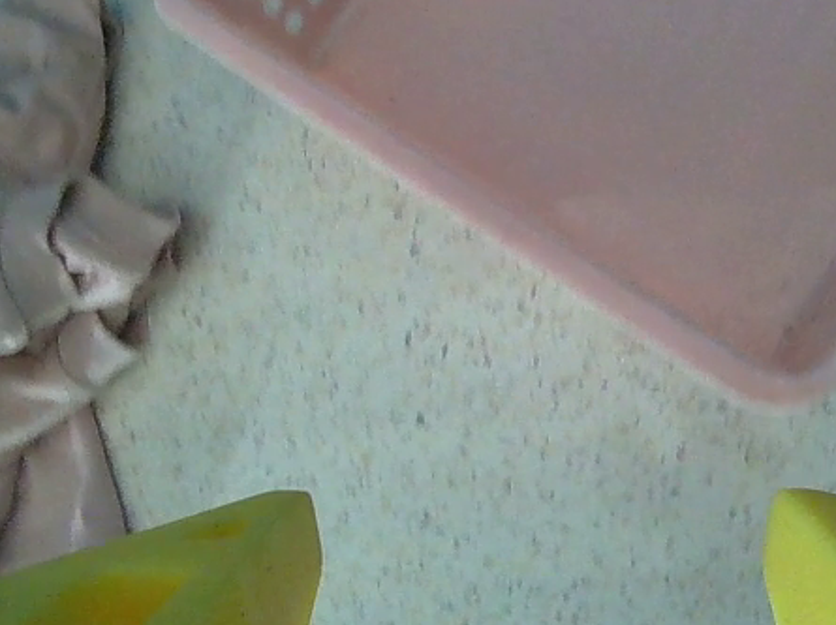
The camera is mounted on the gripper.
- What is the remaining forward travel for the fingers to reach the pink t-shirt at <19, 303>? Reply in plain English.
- In the gripper's forward direction, the gap from the tips to the pink t-shirt at <19, 303> measures 0.171 m.
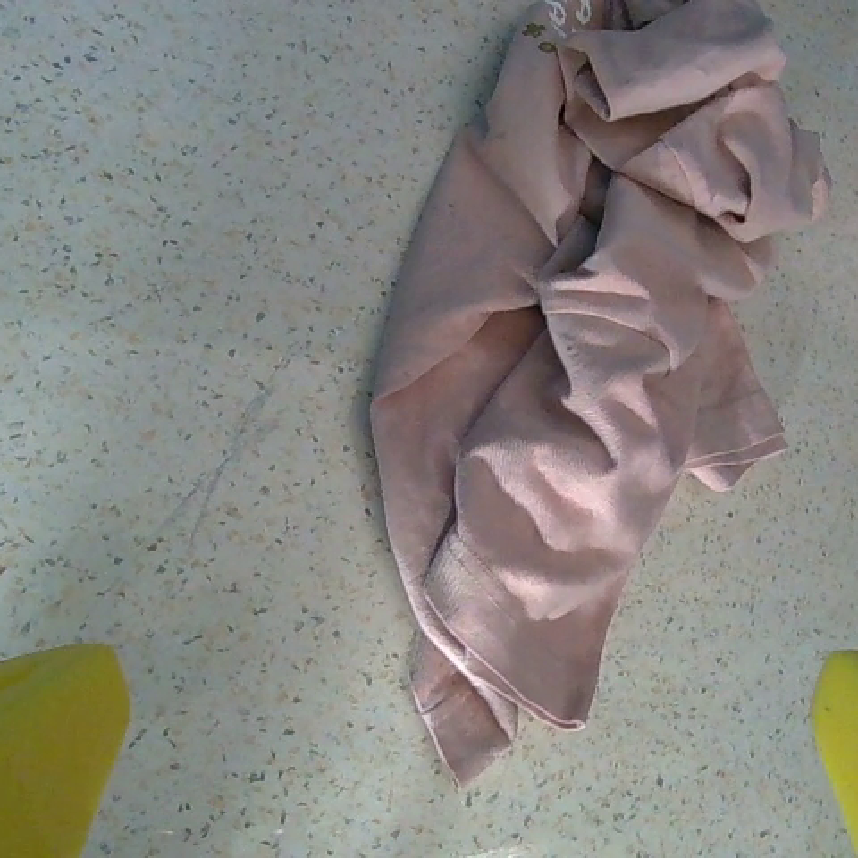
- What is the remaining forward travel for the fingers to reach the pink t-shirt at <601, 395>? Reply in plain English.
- In the gripper's forward direction, the gap from the tips to the pink t-shirt at <601, 395> measures 0.175 m.
